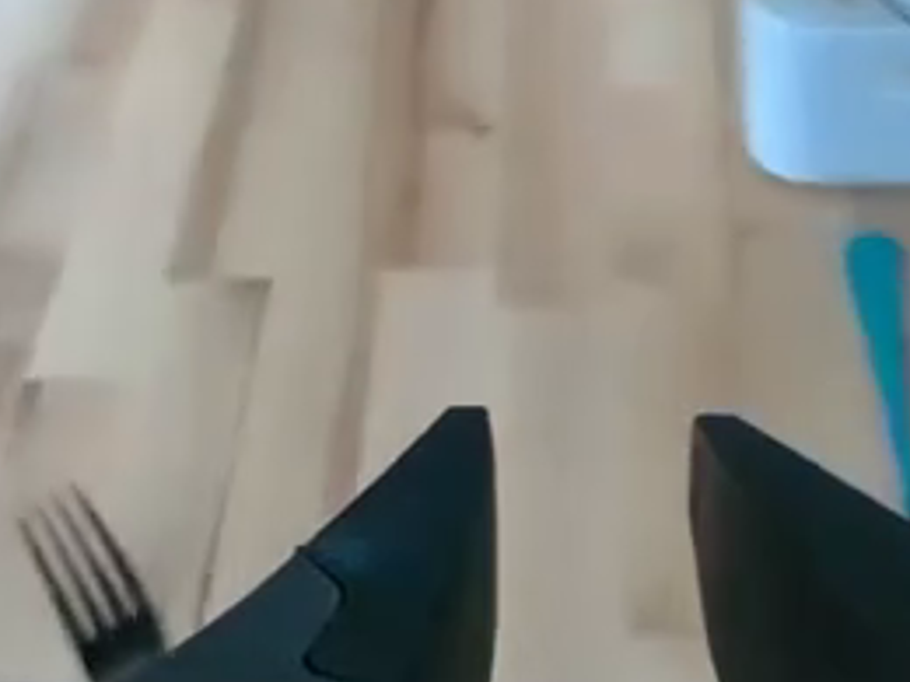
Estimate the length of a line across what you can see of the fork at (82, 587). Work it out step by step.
True size ≈ 2.7 cm
Opposite edges: (54, 602), (132, 563)
Apparent size = √((132 - 54)² + (602 - 563)²) = 87 px
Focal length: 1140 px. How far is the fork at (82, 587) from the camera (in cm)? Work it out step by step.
Distance = focal length · true size / apparent size = 1140 · 2.7 / 87 = 35.4 cm
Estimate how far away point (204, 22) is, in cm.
54.4
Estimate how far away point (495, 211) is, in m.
0.445
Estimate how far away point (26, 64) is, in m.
0.540
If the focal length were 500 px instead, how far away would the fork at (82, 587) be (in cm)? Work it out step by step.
Distance = focal length · true size / apparent size = 500 · 2.7 / 87 = 15.5 cm
